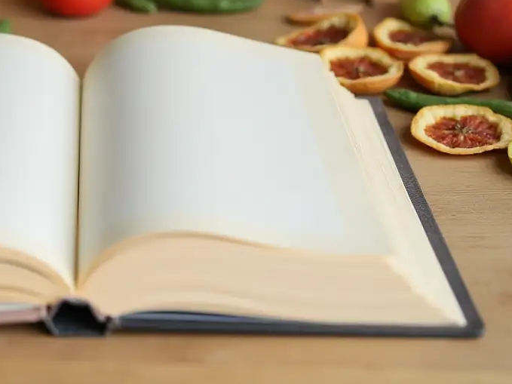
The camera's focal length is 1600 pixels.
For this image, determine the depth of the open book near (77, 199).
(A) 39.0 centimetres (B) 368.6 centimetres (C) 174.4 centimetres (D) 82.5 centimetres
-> (D)
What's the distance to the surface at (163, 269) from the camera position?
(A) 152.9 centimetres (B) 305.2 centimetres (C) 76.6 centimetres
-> (C)
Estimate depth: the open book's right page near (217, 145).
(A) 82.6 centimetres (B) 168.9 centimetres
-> (A)
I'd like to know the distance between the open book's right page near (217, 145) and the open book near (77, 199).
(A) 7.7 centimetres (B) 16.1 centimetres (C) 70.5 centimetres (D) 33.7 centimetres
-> (A)
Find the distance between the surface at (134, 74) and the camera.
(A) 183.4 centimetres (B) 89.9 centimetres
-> (B)
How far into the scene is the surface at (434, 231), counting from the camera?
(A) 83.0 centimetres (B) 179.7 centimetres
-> (A)
